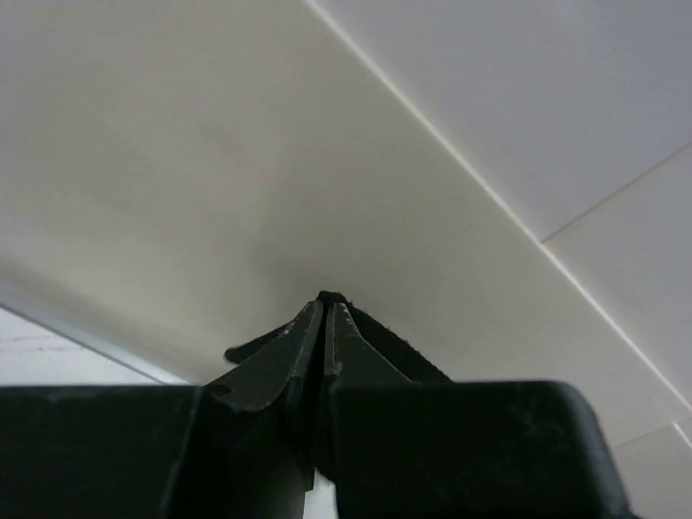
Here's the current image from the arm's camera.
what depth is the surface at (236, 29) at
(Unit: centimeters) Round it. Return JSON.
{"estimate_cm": 39}
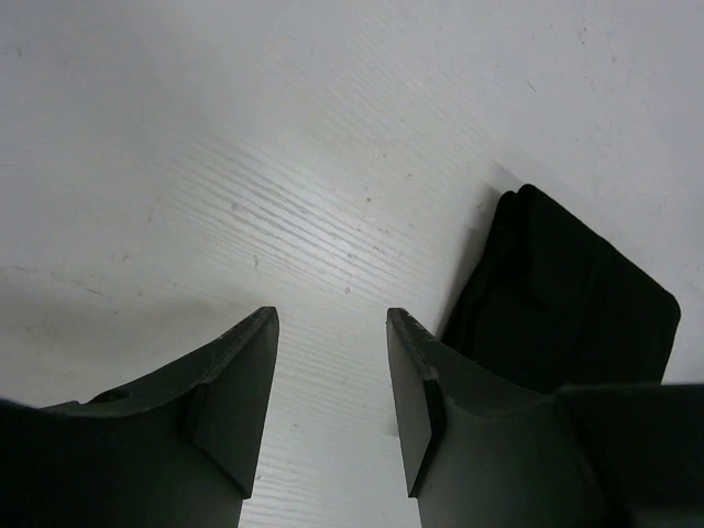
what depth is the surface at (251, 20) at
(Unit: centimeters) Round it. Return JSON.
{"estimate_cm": 18}
